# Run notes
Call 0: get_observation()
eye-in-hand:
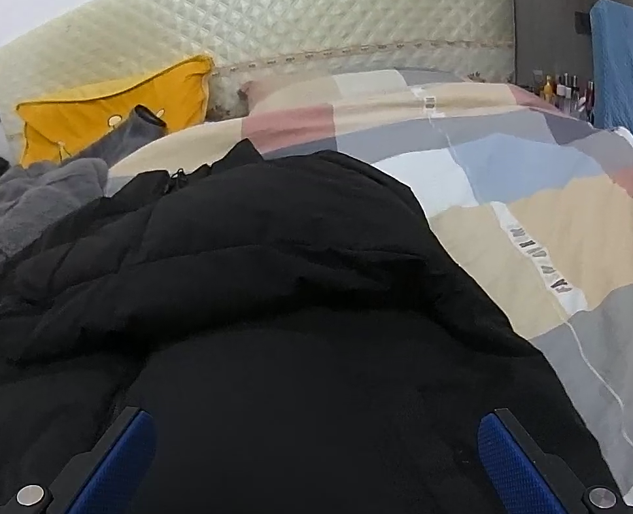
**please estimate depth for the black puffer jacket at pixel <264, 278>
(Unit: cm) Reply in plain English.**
Roughly 27.8cm from the viewpoint.

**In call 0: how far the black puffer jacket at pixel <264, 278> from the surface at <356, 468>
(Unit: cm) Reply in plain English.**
roughly 14.6cm

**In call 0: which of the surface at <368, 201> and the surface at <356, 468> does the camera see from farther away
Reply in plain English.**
The surface at <368, 201>, by depth.

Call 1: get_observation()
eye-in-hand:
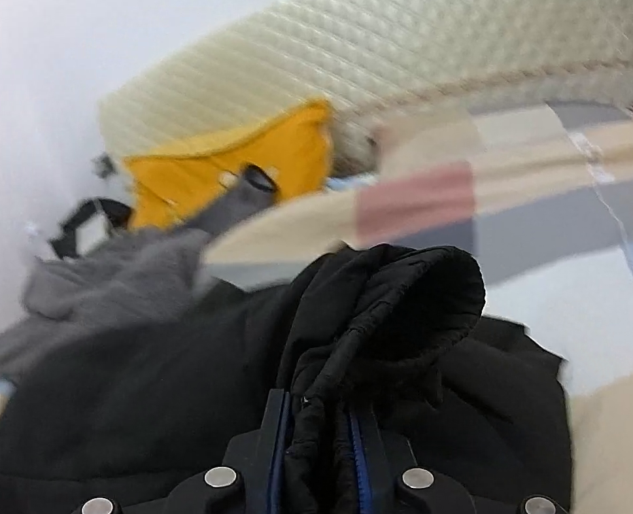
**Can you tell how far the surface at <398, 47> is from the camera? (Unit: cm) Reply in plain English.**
It's about 87.7cm away.

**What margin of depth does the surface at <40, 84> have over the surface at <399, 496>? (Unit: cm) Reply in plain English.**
Roughly 123.4cm.

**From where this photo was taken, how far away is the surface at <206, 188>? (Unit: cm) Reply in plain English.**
Roughly 101.2cm from the viewpoint.

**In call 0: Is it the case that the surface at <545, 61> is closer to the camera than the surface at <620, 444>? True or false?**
false

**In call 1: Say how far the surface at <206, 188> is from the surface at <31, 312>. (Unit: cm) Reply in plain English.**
53.6cm or so.

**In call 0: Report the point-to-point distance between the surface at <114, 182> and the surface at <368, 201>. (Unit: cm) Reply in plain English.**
My estimate is 56.8cm.

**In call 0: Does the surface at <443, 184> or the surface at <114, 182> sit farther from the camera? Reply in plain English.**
The surface at <114, 182> is more distant.

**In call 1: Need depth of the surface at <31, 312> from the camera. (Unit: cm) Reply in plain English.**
Maybe 71.7cm.

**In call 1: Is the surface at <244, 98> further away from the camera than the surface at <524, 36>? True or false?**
true

